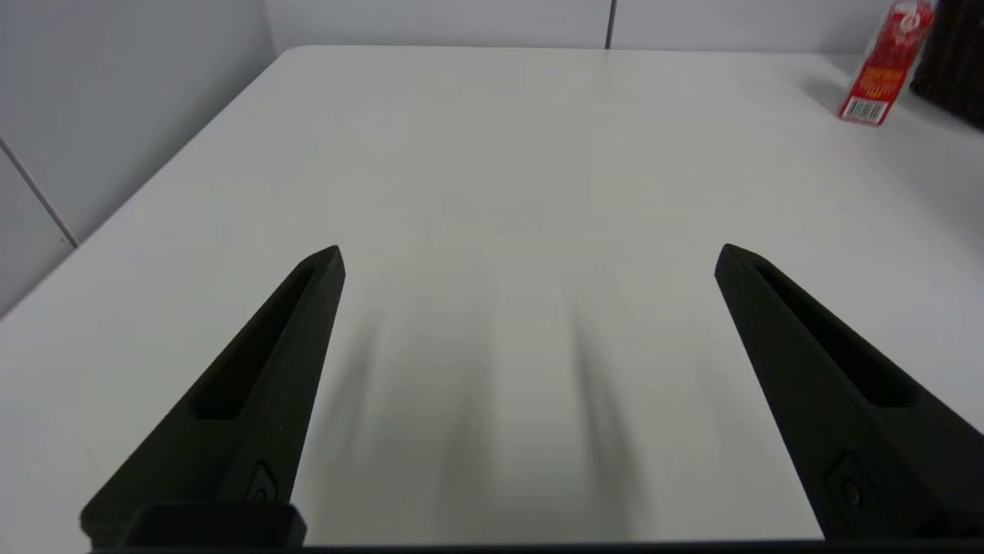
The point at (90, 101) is 5.5 centimeters above the table.
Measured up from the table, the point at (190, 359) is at 0.0 centimeters.
